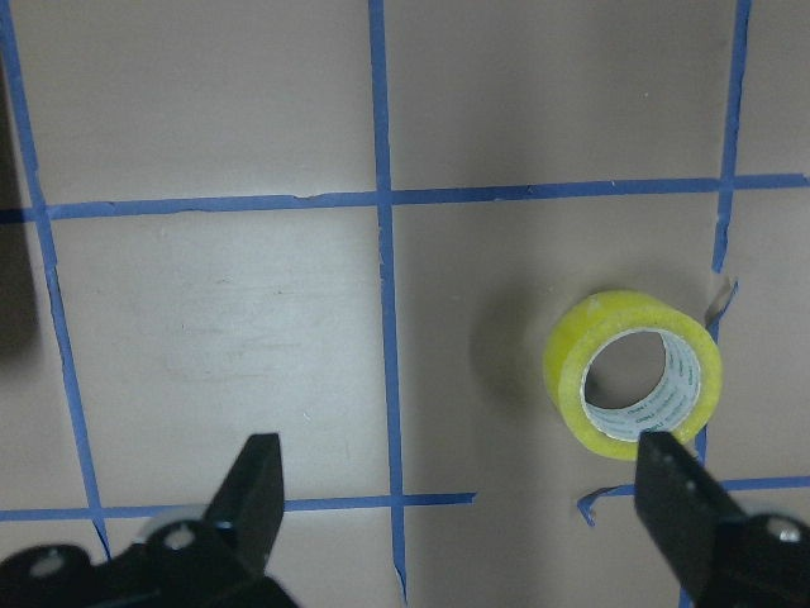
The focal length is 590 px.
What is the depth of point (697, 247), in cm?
42.1
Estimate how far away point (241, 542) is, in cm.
11.2
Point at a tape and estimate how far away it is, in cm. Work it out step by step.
Position in the image: (681, 402)
Edges: (551, 398), (714, 342)
Size in pixels = √((714 - 551)² + (398 - 342)²) = 172 px
Real size ≈ 11.2 cm
Depth = focal length · real size / size in pixels = 590 · 11.2 / 172 = 38.4 cm
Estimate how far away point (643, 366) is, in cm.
44.4
